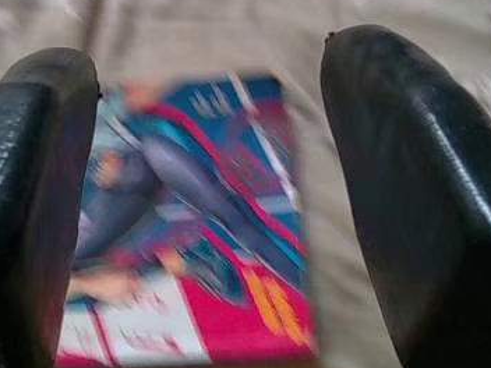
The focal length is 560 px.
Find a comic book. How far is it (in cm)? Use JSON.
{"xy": [170, 211], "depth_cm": 29.4}
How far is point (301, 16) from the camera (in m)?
0.344
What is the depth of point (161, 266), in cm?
28.4
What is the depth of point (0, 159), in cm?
6.0
